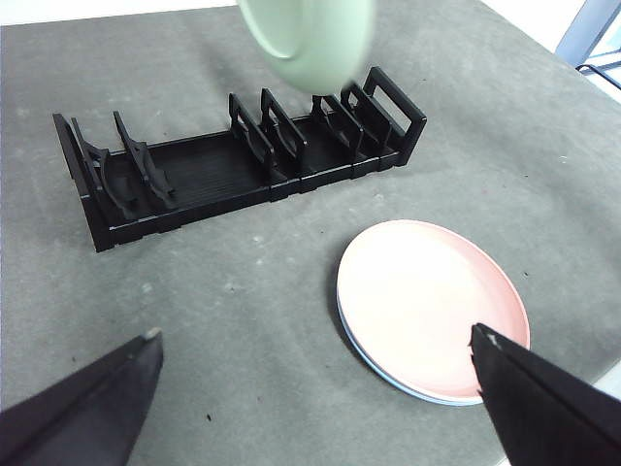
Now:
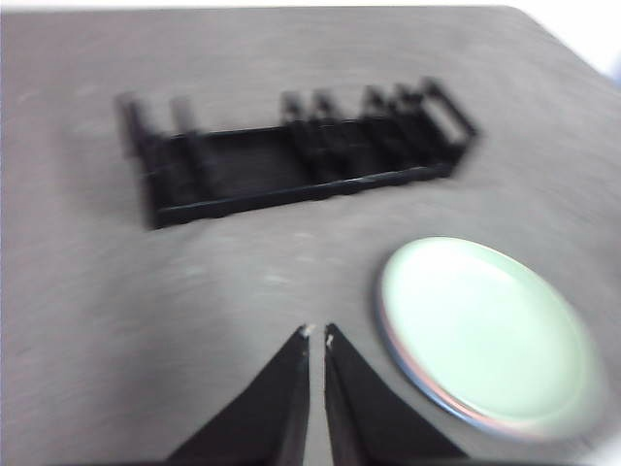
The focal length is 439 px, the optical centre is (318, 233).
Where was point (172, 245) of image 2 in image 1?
[123, 263]
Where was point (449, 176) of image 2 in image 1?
[402, 164]
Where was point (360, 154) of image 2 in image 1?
[312, 151]
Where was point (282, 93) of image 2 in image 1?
[231, 95]
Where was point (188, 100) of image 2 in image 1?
[131, 112]
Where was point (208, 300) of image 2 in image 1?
[165, 316]
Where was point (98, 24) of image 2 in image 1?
[32, 42]
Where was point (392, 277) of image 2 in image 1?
[351, 271]
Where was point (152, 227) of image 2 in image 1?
[102, 248]
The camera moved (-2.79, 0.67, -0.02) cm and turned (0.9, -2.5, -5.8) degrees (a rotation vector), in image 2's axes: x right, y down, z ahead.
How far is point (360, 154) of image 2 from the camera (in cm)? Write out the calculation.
In image 1: (312, 151)
Lens distortion: small
With the camera's turn undone = (312, 151) rotated by (-0.9, 2.5, 5.8) degrees = (339, 159)
Disparity in x = 339 - 360 = -21 px
Pixels from centre = 339 - 318 = 21 px
Depth = (focal length * move right - pixels from centre * move ahead) / disparity = (439 * (-2.79) - 21 * (-0.02)) / (-21) = (-1224.81 - (-0.42)) / (-21) = -1224.39 / (-21) = 58.3 cm
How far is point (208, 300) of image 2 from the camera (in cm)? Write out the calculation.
In image 1: (165, 316)
Lens distortion: small
With the camera's turn undone = (165, 316) rotated by (-0.9, 2.5, 5.8) degrees = (178, 307)
Disparity in x = 178 - 208 = -30 px
Pixels from centre = 178 - 318 = -140 px
Depth = (focal length * move right - pixels from centre * move ahead) / disparity = (439 * (-2.79) - (-140) * (-0.02)) / (-30) = (-1224.81 - 2.8) / (-30) = -1227.61 / (-30) = 40.9 cm
